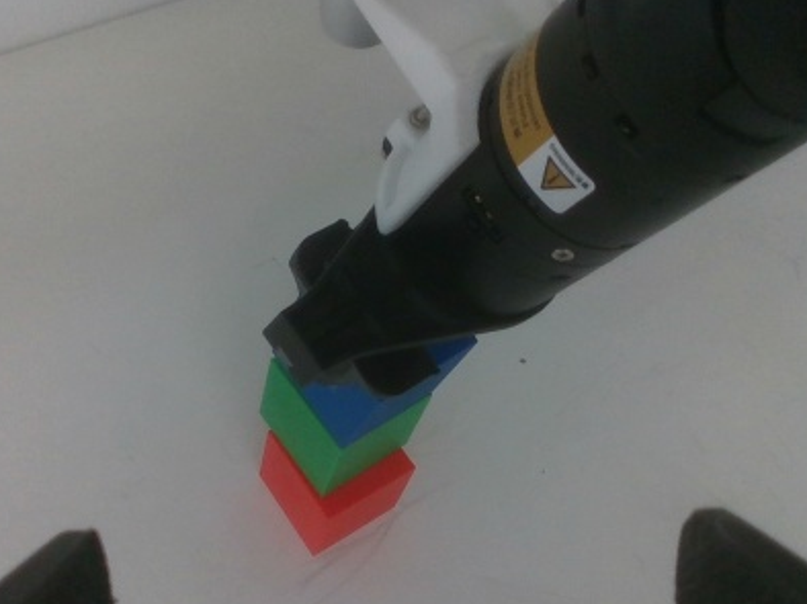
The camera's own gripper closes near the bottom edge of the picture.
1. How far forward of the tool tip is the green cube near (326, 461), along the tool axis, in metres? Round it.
0.24 m.
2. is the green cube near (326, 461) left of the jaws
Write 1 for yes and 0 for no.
1
